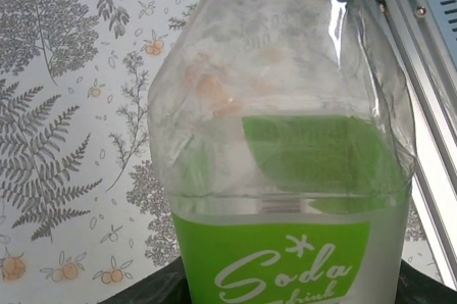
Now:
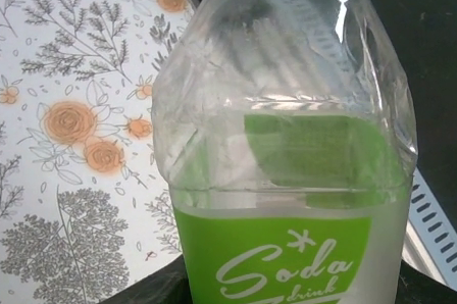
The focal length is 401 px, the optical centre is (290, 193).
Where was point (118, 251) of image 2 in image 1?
hidden
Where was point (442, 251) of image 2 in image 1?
out of view
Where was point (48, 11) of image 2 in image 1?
out of view
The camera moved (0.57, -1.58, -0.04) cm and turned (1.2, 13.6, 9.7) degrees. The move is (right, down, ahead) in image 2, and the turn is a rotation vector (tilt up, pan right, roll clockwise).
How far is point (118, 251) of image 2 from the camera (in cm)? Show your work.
In image 1: hidden, so can't triangulate
Depth ≈ 31.6 cm
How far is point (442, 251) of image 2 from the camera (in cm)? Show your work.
In image 1: out of view, so can't triangulate
Depth ≈ 39.3 cm
